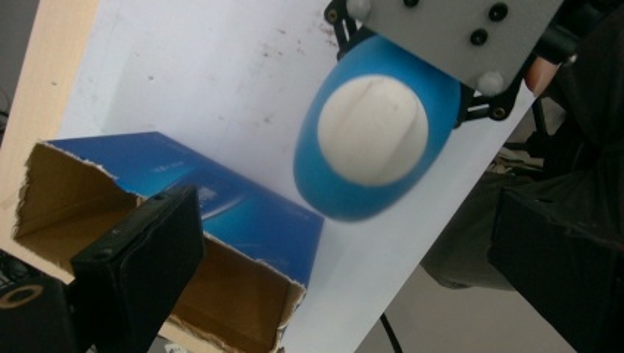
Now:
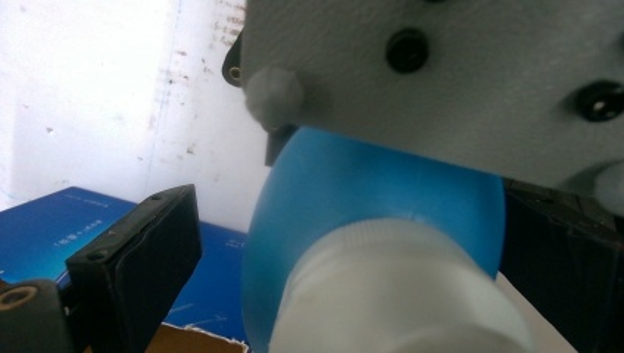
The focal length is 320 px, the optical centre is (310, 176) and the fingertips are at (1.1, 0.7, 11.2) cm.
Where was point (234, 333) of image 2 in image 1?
[296, 276]
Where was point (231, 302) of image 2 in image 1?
[293, 253]
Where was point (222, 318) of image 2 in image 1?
[286, 262]
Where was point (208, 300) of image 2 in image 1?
[274, 245]
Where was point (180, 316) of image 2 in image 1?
[251, 251]
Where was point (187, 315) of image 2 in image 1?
[257, 252]
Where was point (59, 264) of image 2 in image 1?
[155, 185]
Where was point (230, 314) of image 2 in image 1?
[292, 261]
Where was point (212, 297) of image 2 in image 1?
[276, 245]
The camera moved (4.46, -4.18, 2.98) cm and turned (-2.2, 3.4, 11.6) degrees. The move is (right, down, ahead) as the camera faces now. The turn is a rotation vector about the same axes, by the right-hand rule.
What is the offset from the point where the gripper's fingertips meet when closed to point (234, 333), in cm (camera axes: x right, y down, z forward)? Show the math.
In image 1: (296, 276)
Lens distortion: small
Without the rotation = (296, 276) rotated by (2.2, -3.4, -11.6) degrees = (296, 266)
Disparity in y = 266 − 333 = -67 px
Pixels from centre = 266 − 176 = 90 px
Depth = (focal length × move down − pixels from centre × move ahead) ÷ disparity = (320 × (-4.18) − 90 × 2.98) ÷ (-67) = (-1337.6 − 268.2) ÷ (-67) = -1605.8 ÷ (-67) = 24.0 cm
Right of the camera ≈ -5.8 cm
Down from the camera ≈ 11.9 cm
From the fingertips = (right, down, depth) − fingertips = (-5.8, 11.9, 24.0) − (1.1, 0.7, 11.2) = (-6.9, 11.2, 12.8) cm
Would closing now pinch that exact spot? no
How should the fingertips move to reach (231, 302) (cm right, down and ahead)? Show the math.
In image 1: (293, 253)
Lens distortion: small
Without the rotation = (293, 253) rotated by (2.2, -3.4, -11.6) degrees = (289, 244)
Disparity in x = 289 − 231 = 58 px
Pixels from centre = 289 − 310 = -21 px
Depth = (focal length × move right − pixels from centre × move ahead) ÷ disparity = (320 × 4.46 − (-21) × 2.98) ÷ 58 = (1427.2 − (-62.58)) ÷ 58 = 1489.78 ÷ 58 = 25.7 cm
Right of the camera = (x − centre x) × depth ÷ focal length = (231 − 310) × 25.7 ÷ 320 = -6.3 cm
Down from the camera = (y − centre y) × depth ÷ focal length = (302 − 176) × 25.7 ÷ 320 = 10.1 cm
From the fingertips = (right, down, depth) − fingertips = (-6.3, 10.1, 25.7) − (1.1, 0.7, 11.2) = (-7.4, 9.4, 14.5) cm
Would closing now pinch that exact spot? no
